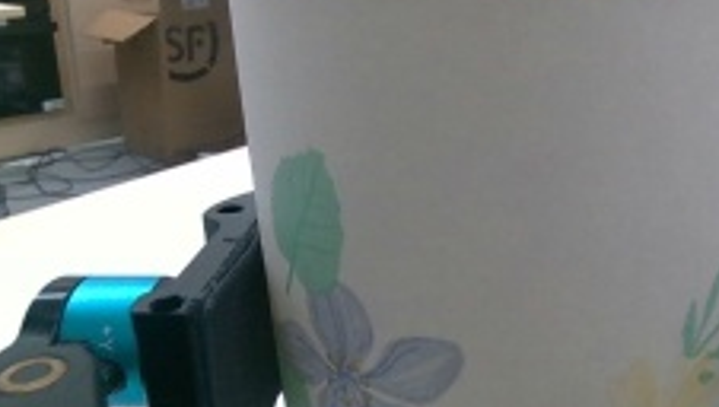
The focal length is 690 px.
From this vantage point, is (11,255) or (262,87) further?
(11,255)

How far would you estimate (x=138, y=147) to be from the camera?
8.837ft

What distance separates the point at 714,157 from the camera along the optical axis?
5.9cm

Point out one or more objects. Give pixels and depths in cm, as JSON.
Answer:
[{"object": "flower-printed white paper cup", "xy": [529, 246], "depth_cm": 6.0}]

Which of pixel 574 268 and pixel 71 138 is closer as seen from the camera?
pixel 574 268

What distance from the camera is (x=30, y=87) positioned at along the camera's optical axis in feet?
8.72

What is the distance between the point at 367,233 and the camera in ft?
0.21

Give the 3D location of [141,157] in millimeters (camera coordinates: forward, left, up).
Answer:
(2680, 798, 168)

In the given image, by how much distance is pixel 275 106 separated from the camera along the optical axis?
70mm

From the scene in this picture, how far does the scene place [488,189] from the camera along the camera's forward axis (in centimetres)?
5.9

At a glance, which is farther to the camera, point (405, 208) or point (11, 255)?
point (11, 255)

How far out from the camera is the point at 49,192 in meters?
2.30

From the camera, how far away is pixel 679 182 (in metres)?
0.06

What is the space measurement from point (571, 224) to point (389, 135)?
18 mm

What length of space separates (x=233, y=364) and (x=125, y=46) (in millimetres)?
2676

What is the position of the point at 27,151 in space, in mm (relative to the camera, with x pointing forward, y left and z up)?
(2667, 1197, 187)
